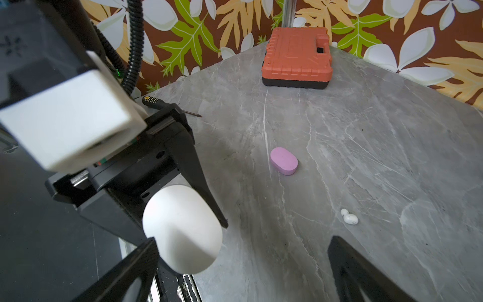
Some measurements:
Input: If the camera image were accidentally flipped horizontally once, which side of the gripper would the small white earbud at (x=351, y=219) be on, left or right?
Output: left
Input: After turning this image 90 degrees to the right, is the small white earbud at (x=351, y=219) in the top or bottom half?
Output: bottom
